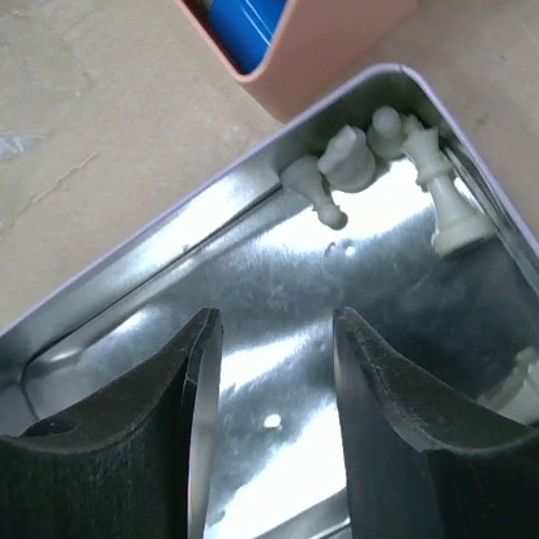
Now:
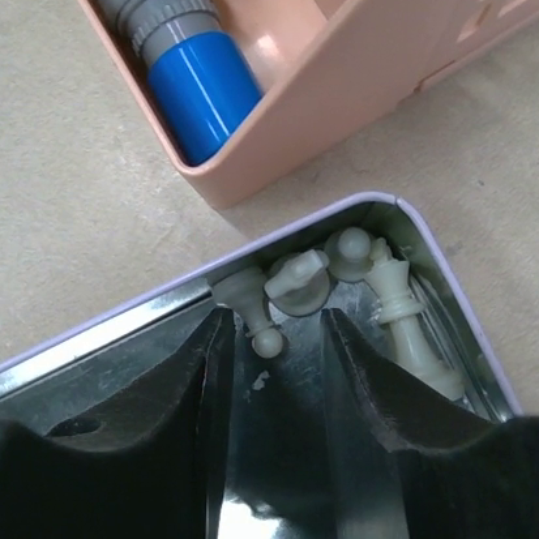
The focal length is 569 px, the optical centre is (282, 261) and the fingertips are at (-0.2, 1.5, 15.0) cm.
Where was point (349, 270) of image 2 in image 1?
[388, 147]
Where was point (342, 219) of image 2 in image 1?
[371, 100]
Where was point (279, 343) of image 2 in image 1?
[338, 215]
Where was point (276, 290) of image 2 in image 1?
[325, 165]
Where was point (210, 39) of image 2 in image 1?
out of view
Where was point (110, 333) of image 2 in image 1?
[207, 224]
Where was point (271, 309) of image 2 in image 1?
[332, 192]
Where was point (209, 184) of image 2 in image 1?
[264, 92]
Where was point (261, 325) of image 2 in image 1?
[321, 201]
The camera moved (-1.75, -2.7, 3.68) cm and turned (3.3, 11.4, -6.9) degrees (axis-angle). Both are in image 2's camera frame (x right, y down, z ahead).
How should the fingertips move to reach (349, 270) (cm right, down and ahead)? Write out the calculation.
In image 1: (388, 147)
Lens distortion: small
Corrected for the turn = (388, 147) rotated by (-3.3, -11.4, 6.9) degrees = (284, 189)
Parallax in y = 189 − 270 = -81 px
Pixels from centre = 189 − 261 = -72 px
Depth = (focal length × move down − pixels from centre × move ahead) / parallax = (569 × (-2.7) − (-72) × 3.68) / (-81) = (-1536.3 − (-264.96)) / (-81) = -1271.34 / (-81) = 15.7 cm
Right of the camera = (x − centre x) × depth / focal length = (349 − 282) × 15.7 / 569 = 1.8 cm
Down from the camera = (y − centre y) × depth / focal length = (270 − 261) × 15.7 / 569 = 0.2 cm
Offset = (right, down, depth) − fingertips = (1.8, 0.2, 15.7) − (-0.2, 1.5, 15.0) = (2.0, -1.3, 0.7) cm
Is that point where the fingertips would close? maybe
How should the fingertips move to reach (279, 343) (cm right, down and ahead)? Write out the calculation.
In image 1: (338, 215)
Lens distortion: small
Corrected for the turn = (338, 215) rotated by (-3.3, -11.4, 6.9) degrees = (228, 248)
Parallax in y = 248 − 343 = -95 px
Pixels from centre = 248 − 261 = -13 px
Depth = (focal length × move down − pixels from centre × move ahead) / parallax = (569 × (-2.7) − (-13) × 3.68) / (-95) = (-1536.3 − (-47.84)) / (-95) = -1488.46 / (-95) = 15.7 cm
Right of the camera = (x − centre x) × depth / focal length = (279 − 282) × 15.7 / 569 = -0.1 cm
Down from the camera = (y − centre y) × depth / focal length = (343 − 261) × 15.7 / 569 = 2.3 cm
Offset = (right, down, depth) − fingertips = (-0.1, 2.3, 15.7) − (-0.2, 1.5, 15.0) = (0.1, 0.8, 0.7) cm
Is that point where the fingertips would close? maybe
